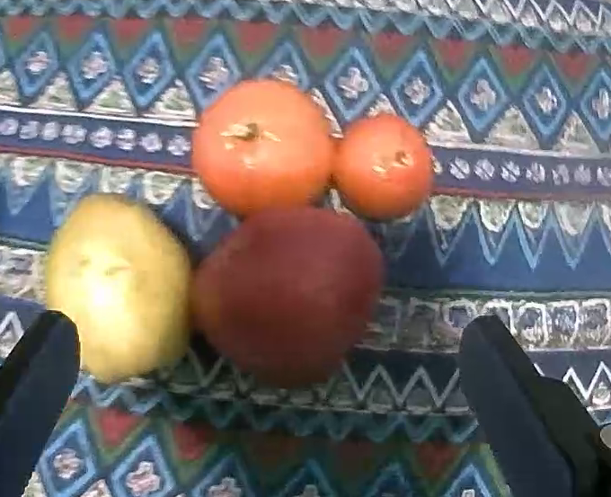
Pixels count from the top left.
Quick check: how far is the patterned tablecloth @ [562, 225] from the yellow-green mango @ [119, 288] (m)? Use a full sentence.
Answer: The yellow-green mango @ [119, 288] lies at a distance from the patterned tablecloth @ [562, 225] of about 0.213 m.
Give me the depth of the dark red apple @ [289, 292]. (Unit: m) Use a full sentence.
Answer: The dark red apple @ [289, 292] is at a depth of 0.191 m.
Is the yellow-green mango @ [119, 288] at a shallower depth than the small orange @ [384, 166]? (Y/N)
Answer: Y
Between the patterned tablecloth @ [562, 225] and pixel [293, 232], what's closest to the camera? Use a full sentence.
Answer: Measured from the camera, the closer of the patterned tablecloth @ [562, 225] and pixel [293, 232] is pixel [293, 232].
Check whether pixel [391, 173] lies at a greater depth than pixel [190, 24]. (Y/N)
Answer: N
